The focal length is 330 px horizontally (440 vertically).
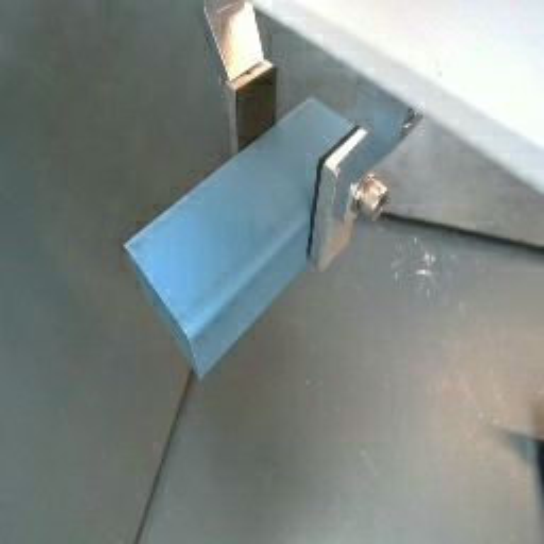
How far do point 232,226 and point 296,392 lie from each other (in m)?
0.15

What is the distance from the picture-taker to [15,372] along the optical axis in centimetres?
17.0

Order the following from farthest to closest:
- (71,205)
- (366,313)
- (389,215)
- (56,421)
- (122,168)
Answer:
(389,215), (366,313), (122,168), (71,205), (56,421)

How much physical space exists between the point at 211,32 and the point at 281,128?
4.5 cm

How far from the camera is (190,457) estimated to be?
0.23m

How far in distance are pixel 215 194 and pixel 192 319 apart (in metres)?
0.04

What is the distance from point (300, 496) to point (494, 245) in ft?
0.83

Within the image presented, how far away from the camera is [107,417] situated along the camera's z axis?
19.9 cm

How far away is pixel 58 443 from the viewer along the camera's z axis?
178mm

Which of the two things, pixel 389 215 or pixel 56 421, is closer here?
pixel 56 421

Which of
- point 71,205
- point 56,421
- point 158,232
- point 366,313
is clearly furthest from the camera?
point 366,313

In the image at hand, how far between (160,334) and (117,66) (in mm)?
152

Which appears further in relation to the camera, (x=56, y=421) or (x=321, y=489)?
(x=321, y=489)

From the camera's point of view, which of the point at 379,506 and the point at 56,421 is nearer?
the point at 56,421

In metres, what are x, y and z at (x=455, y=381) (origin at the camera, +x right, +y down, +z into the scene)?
(0.145, 0.061, 0.252)

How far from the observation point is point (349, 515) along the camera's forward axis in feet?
0.69

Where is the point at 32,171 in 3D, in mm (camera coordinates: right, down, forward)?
(-135, -45, 191)

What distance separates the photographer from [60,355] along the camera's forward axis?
18.6cm

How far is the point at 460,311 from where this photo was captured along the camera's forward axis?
28.0cm

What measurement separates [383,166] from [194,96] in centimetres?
18.3

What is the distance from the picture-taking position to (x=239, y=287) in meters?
0.12

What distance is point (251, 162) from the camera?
0.483 ft

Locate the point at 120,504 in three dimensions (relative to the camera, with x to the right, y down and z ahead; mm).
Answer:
(-86, 103, 196)
